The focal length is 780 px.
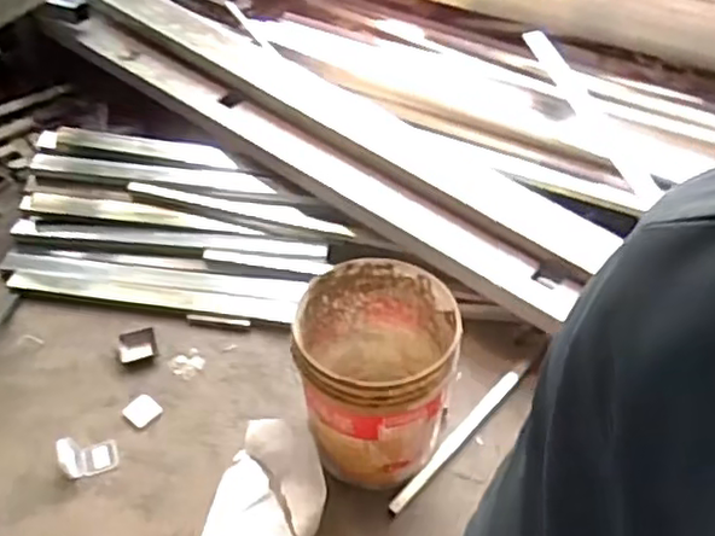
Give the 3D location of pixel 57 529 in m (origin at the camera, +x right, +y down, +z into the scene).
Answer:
(-0.617, 0.537, 1.580)

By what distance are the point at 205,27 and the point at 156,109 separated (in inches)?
12.90

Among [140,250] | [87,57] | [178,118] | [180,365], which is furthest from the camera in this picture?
[87,57]

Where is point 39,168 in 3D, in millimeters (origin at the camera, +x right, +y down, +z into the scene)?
(-901, -282, 2174)

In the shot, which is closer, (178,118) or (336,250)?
(336,250)

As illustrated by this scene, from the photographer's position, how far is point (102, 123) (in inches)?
93.43

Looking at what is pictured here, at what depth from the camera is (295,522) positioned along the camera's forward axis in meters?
1.542

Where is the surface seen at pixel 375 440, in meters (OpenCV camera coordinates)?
(0.032, 0.316, 1.432)

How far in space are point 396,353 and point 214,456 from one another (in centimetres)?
45.7

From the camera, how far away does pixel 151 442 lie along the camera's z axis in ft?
5.552

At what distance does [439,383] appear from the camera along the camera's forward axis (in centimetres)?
137.5

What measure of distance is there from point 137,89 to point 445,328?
143.4 centimetres

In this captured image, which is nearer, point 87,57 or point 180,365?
point 180,365

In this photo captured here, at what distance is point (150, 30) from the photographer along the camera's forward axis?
8.040 feet

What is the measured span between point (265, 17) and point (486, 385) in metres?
1.479

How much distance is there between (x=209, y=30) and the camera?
8.066 feet

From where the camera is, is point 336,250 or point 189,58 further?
point 189,58

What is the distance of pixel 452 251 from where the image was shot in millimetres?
1832

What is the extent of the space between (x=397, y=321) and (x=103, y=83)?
142.9 centimetres

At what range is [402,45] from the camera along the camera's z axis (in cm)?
250.4

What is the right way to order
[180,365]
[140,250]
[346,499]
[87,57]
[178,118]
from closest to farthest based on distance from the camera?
1. [346,499]
2. [180,365]
3. [140,250]
4. [178,118]
5. [87,57]

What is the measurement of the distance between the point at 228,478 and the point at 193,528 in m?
0.120

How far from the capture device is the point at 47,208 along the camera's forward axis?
2.135 meters
